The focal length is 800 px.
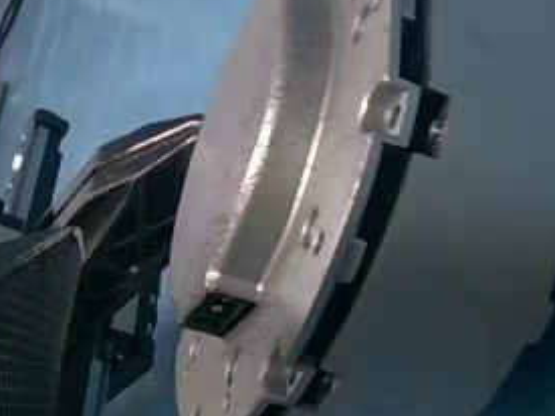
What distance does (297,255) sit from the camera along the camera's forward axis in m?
0.103

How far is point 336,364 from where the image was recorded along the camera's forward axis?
10.2 cm

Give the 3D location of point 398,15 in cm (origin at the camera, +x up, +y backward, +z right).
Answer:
(2.4, -9.8, 1.5)

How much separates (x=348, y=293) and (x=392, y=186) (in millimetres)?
14

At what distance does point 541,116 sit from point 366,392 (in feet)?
0.142

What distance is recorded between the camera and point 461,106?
0.099 meters

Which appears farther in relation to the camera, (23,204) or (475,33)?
(23,204)

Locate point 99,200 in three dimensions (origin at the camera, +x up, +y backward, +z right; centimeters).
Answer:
(0.2, -17.6, -3.9)

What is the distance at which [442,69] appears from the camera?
99 millimetres

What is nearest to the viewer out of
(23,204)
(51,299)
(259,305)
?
(51,299)

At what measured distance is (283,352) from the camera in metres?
0.102

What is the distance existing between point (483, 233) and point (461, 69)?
0.021 m

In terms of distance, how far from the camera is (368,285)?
0.098 meters

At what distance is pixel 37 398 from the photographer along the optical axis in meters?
0.086

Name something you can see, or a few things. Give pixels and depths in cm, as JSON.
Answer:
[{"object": "housing", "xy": [434, 223], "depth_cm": 9.8}]

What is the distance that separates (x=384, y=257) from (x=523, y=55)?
36 mm

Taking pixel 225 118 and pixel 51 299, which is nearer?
pixel 51 299

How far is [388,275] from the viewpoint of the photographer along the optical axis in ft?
0.323
